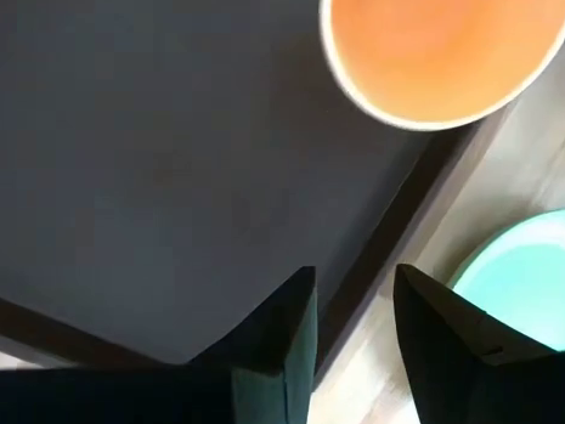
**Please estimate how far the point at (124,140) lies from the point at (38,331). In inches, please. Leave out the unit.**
5

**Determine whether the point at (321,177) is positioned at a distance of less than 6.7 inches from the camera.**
No

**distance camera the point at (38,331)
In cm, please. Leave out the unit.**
27

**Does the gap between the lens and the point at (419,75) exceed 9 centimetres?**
Yes

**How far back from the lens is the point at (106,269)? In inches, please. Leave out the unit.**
11

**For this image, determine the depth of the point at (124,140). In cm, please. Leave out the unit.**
26

